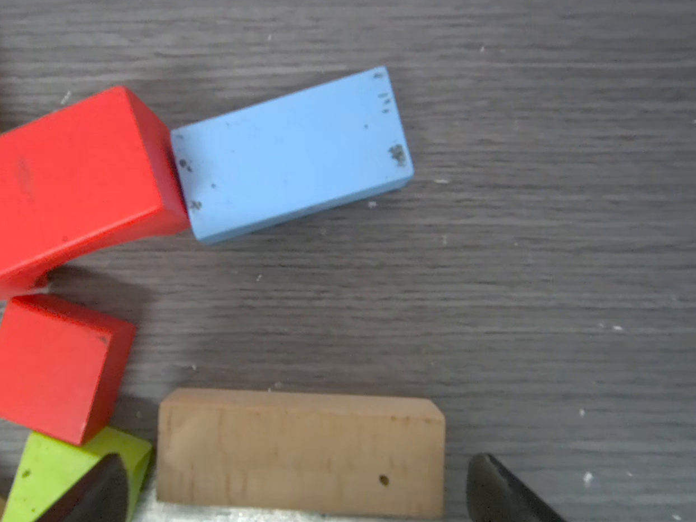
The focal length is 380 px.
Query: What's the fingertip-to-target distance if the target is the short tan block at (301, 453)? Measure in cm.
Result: Distance is 0.3 cm.
